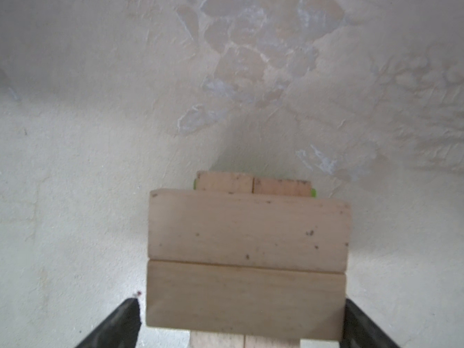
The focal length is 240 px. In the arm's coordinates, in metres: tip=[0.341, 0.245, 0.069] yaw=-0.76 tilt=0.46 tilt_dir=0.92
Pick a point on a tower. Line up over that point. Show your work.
Tower: at (247, 258)
Where the gripper would land: (235, 316)
Gap right in the image: about 0.005 m
Gap up in the image: about 0.024 m
Image right, in the arm's axes = (cos(yaw), sin(yaw)) = (cos(-0.76), sin(-0.76)) = (0.725, -0.689)
Image up, in the arm's axes = (-sin(yaw), cos(yaw)) = (0.689, 0.725)
Move = gap right * image right + gap up * image up = 0.005 * (0.725, -0.689) + 0.024 * (0.689, 0.725) = (0.020, 0.014) m
Target = tip + move = (0.341, 0.245) + (0.020, 0.014) = (0.361, 0.259) m
Distance to move = sqrt(0.020^2 + 0.014^2) = 0.024 m
Lined up before moving (within 0.02 m)? 0.024 >= 0.02, so no
